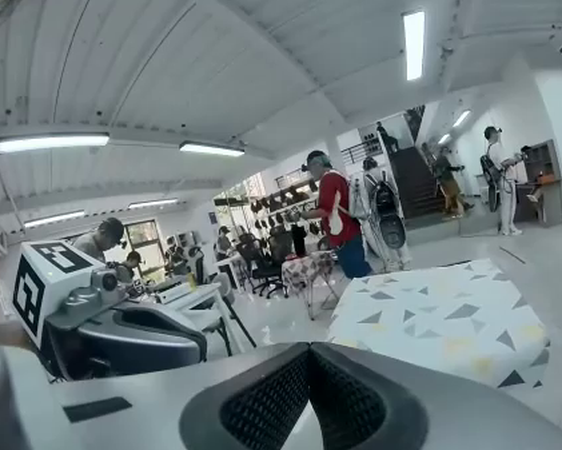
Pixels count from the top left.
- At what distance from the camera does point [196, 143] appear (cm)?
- 279 cm
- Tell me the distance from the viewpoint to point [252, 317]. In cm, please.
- 273 cm
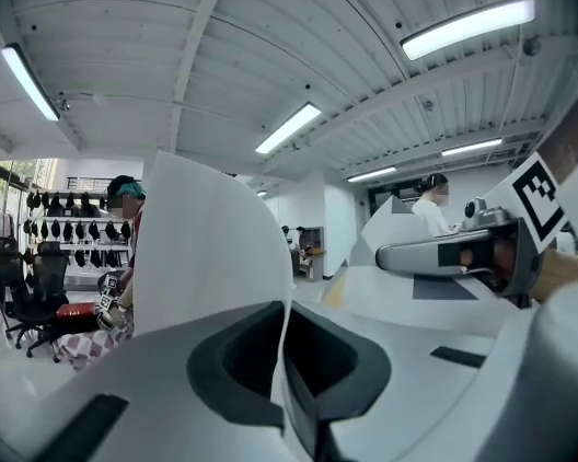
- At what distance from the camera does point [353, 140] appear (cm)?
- 284 cm
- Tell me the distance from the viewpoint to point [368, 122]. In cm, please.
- 223 cm
